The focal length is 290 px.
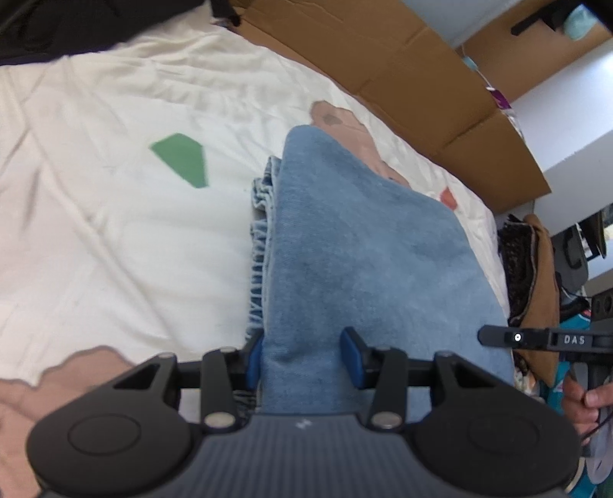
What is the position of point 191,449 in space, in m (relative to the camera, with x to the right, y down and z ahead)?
(-0.024, 0.039, 0.048)

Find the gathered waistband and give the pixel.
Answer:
(260, 238)

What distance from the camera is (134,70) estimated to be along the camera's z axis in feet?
0.611

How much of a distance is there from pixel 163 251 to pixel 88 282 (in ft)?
0.179

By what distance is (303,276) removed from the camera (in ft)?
0.449

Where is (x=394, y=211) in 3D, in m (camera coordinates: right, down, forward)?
(0.069, -0.043, 0.207)

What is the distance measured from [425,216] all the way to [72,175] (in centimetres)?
27.6

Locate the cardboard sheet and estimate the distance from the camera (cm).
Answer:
[402,77], 42.3 cm

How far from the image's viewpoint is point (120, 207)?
6.23 inches

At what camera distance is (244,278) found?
7.77 inches

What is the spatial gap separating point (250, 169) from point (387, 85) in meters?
0.397

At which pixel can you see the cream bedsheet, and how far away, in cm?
[114,229], 15.2 cm

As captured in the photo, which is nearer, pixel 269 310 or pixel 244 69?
pixel 269 310

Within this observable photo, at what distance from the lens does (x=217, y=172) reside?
0.699 feet

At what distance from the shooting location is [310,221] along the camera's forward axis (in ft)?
0.486

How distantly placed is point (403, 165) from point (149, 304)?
0.402 metres

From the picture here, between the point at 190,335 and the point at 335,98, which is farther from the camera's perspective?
the point at 335,98

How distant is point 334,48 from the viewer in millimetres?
423

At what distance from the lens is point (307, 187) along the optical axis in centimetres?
15.7

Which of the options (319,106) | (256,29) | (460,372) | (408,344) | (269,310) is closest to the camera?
(460,372)
